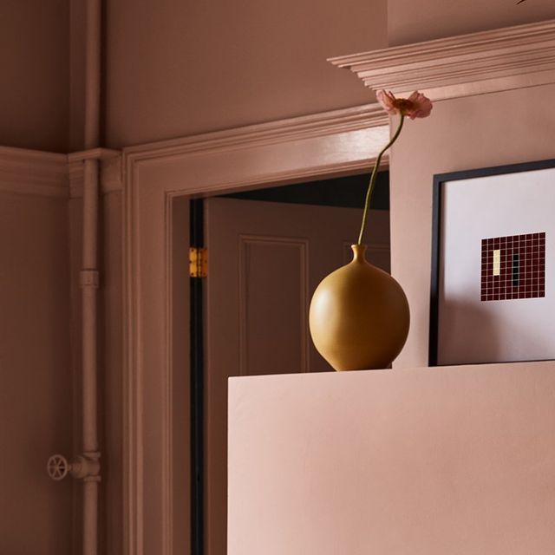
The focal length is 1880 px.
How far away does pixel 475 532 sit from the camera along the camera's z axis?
11.4 feet

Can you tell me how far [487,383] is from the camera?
3.48 meters

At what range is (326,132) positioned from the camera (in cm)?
553

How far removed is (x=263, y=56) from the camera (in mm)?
5798

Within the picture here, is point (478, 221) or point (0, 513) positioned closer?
point (478, 221)

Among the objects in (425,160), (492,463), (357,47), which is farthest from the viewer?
(357,47)

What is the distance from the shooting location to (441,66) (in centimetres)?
409

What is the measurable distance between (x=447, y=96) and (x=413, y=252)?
1.15 ft

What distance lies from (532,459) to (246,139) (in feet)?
8.42

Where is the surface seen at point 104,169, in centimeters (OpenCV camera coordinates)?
(-57, -36, 623)

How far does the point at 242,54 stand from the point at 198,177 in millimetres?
414

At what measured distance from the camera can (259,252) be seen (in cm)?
634

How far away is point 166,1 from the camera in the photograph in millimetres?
6141

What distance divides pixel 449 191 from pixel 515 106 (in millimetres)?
239

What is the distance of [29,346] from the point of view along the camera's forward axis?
6.16m

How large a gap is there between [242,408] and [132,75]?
2.48m

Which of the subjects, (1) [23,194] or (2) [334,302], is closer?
(2) [334,302]

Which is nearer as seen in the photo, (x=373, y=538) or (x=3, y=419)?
(x=373, y=538)

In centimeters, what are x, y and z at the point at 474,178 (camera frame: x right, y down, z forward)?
(42, -21, 402)

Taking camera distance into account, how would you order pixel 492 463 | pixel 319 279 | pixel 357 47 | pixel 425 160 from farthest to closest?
pixel 319 279
pixel 357 47
pixel 425 160
pixel 492 463

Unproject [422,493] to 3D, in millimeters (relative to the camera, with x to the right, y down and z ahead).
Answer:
(277, 412, 3587)

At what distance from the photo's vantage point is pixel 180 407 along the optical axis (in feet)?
19.8

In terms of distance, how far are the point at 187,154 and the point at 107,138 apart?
1.43ft
